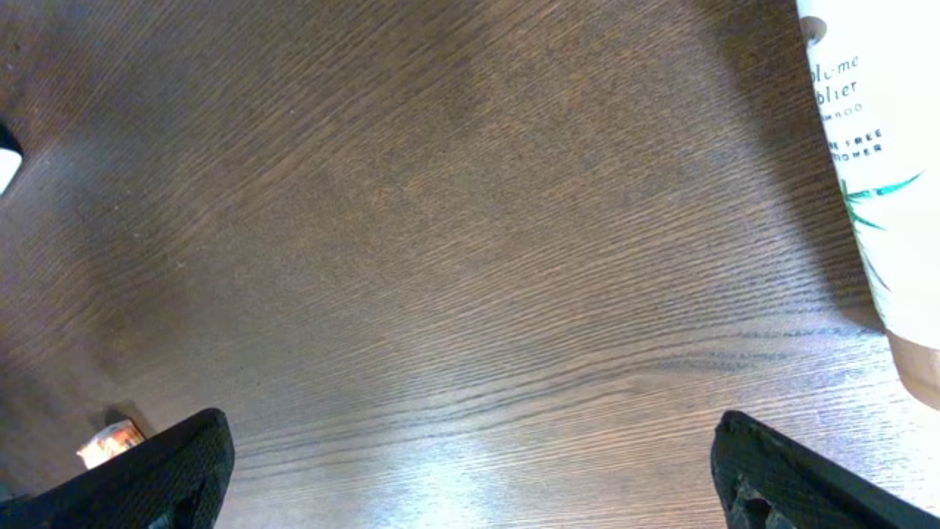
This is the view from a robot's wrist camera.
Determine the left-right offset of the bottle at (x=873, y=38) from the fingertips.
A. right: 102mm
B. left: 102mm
A
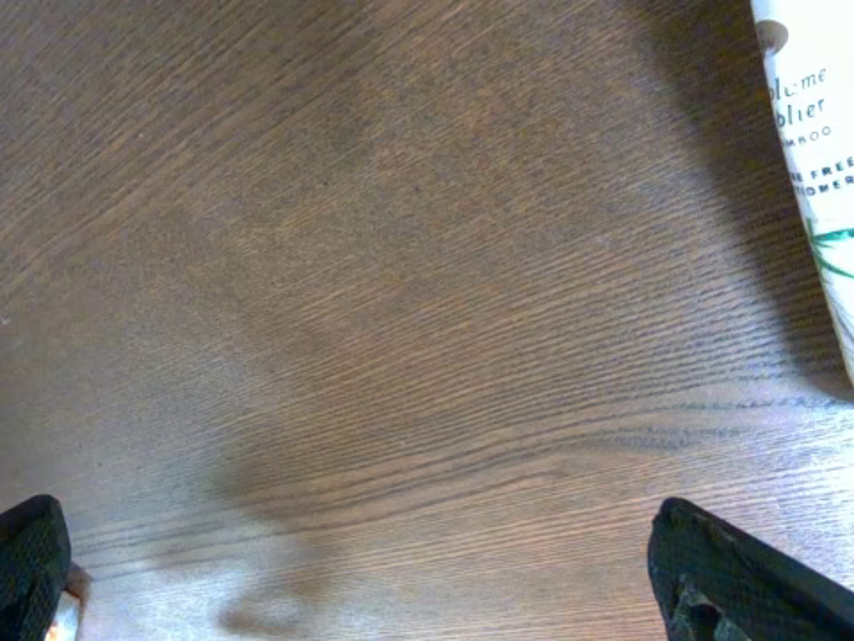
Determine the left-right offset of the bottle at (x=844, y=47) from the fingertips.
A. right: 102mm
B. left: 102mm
A
